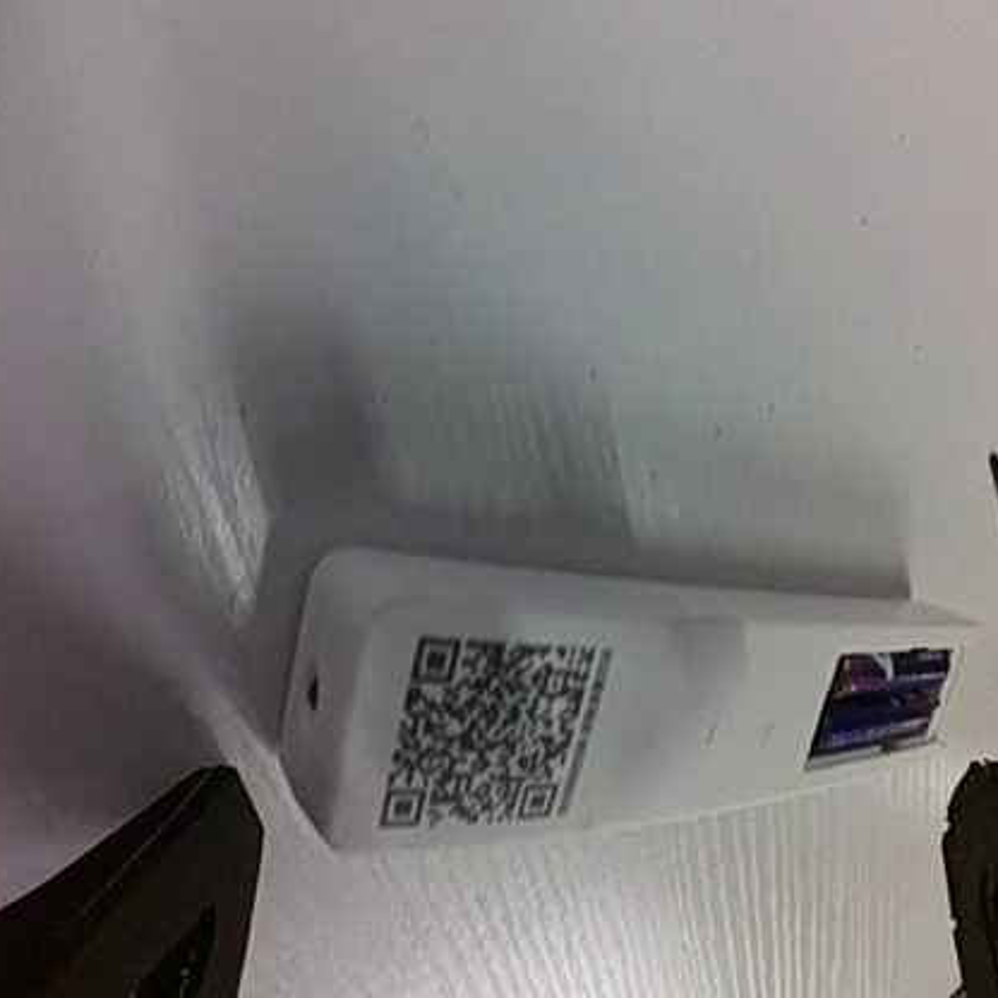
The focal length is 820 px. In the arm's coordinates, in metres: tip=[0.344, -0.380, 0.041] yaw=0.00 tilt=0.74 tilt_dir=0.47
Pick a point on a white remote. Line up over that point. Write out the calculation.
White remote: pixel (574, 725)
Going straight down, the gripper lands at: (548, 794)
Gap right in the image ~ 0.004 m
Gap up in the image ~ 0.009 m
Image right, in the arm's axes = (cos(yaw), sin(yaw)) = (cos(0.00), sin(0.00)) = (1.000, 0.000)
Image up, in the arm's axes = (-sin(yaw), cos(yaw)) = (0.000, 1.000)
Move = gap right * image right + gap up * image up = 0.004 * (1.000, 0.000) + 0.009 * (0.000, 1.000) = (0.004, 0.009) m
New position = tip + move = (0.344, -0.380) + (0.004, 0.009) = (0.348, -0.371) m
Length of the move = sqrt(0.004**2 + 0.009**2) = 0.010 m
Lined up before the move (within 0.02 m)? 0.010 < 0.02, so yes
